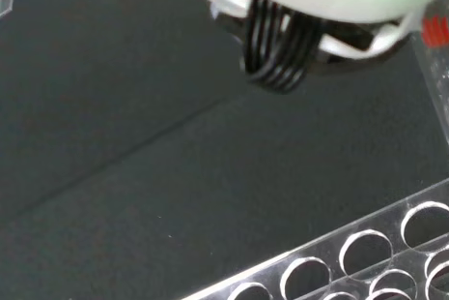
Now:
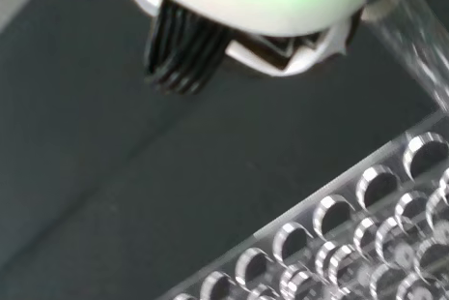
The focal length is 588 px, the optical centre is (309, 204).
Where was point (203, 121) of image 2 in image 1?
[120, 179]
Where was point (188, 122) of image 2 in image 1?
[102, 179]
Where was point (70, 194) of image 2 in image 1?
out of view
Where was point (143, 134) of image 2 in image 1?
[43, 186]
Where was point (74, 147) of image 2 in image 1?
out of view
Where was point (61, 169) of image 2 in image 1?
out of view
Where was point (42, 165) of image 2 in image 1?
out of view
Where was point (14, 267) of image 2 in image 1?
out of view
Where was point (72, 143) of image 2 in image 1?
out of view
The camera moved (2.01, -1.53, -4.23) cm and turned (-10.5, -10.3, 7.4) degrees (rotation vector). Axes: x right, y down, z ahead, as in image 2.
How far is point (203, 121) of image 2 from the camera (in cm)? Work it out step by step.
In image 1: (120, 179)
Lens distortion: small
With the camera's turn undone = (120, 179) rotated by (10.5, 10.3, -7.4) degrees = (220, 90)
Shift in y = 90 - 121 = -31 px
Pixels from centre = 90 - 204 = -114 px
Depth = (focal length · move down - pixels from centre · move ahead) / shift = (588 · (-1.53) - (-114) · (-4.23)) / (-31) = (-899.64 - 482.22) / (-31) = -1381.86 / (-31) = 44.6 cm
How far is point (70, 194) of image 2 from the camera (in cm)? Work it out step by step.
In image 1: out of view, so can't triangulate
Depth ≈ 52.7 cm
